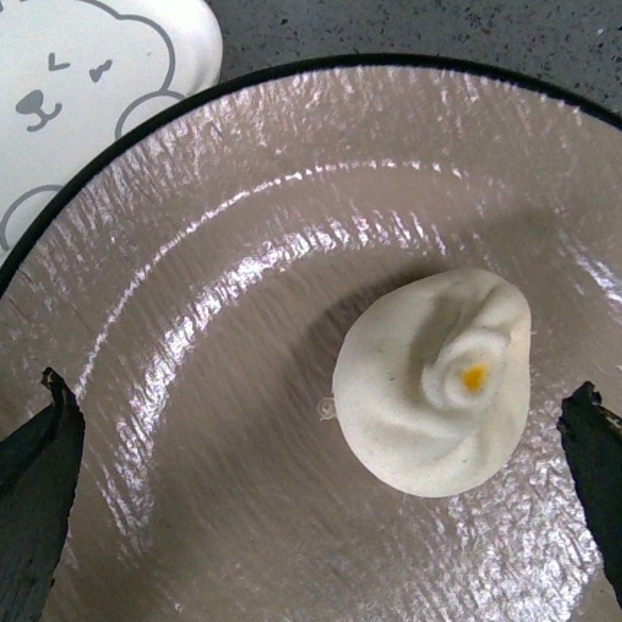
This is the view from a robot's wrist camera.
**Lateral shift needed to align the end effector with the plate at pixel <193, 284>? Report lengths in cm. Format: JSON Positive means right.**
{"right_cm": -2.9}

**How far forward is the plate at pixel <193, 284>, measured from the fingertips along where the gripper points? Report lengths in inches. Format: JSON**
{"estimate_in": 2.6}

